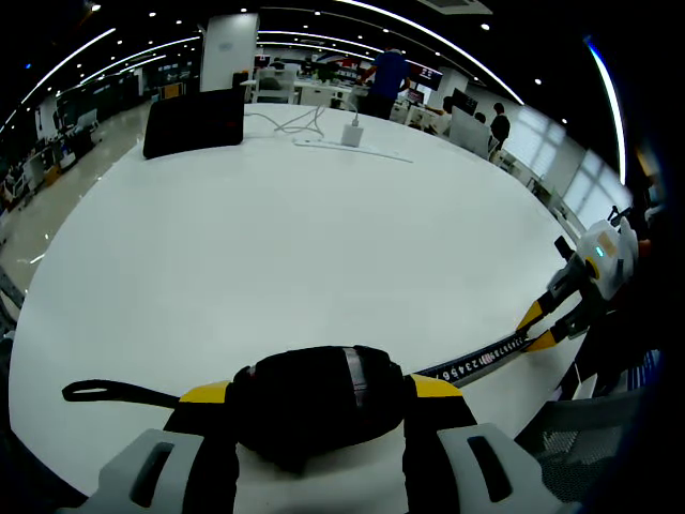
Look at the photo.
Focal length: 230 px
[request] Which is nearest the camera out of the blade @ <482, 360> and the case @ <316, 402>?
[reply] the case
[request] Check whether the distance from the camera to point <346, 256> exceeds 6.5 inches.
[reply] yes
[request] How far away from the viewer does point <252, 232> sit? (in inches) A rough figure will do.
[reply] 9 inches
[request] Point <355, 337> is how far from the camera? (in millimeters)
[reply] 178 millimeters
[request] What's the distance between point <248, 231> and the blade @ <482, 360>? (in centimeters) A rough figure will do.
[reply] 27 centimeters
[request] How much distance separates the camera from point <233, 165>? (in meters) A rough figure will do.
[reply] 0.32 meters
